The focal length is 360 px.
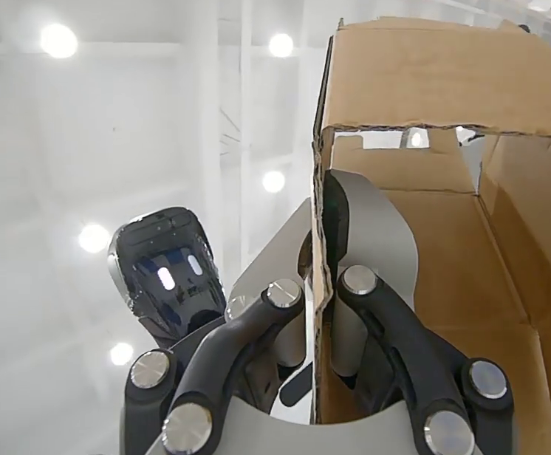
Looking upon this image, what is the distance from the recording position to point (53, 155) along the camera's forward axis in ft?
9.31

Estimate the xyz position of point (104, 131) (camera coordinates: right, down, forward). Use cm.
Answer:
(-135.2, -74.9, 292.2)

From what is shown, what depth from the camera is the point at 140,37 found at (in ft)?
9.04

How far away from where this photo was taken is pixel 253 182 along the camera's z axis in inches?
145.17

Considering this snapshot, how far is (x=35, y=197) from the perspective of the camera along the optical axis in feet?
9.51

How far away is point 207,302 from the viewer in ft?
1.91

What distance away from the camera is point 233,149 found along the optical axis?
3432mm

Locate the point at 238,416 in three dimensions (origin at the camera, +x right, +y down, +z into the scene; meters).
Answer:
(-0.007, 0.033, 0.067)

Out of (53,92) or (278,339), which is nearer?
(278,339)

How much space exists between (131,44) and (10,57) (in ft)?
2.50

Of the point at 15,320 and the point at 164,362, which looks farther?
the point at 15,320

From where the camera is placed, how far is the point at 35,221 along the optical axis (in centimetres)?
296.0

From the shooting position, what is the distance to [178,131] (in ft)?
10.36

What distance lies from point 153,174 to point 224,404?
11.004 ft

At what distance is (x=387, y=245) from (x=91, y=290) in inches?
144.57

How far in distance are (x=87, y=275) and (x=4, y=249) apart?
606mm

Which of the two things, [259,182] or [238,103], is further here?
[259,182]

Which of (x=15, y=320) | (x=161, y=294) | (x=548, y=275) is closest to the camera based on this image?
(x=548, y=275)

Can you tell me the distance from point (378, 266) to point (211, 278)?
520mm

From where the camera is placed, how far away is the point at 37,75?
259.2cm

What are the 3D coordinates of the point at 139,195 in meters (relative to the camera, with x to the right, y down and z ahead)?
(-1.177, -0.278, 3.228)

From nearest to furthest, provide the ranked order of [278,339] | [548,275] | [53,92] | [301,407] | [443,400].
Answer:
[443,400] → [278,339] → [548,275] → [301,407] → [53,92]

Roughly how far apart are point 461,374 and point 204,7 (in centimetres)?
336.9
